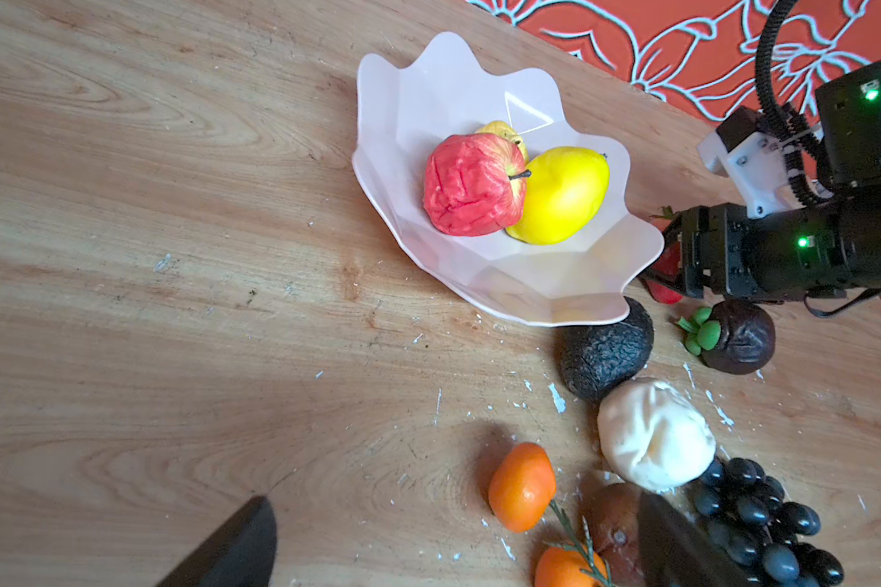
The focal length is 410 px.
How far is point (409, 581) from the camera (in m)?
0.208
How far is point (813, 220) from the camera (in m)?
0.285
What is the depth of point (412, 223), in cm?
29.2
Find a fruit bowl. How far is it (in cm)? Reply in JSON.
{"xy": [524, 287], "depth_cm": 30.8}
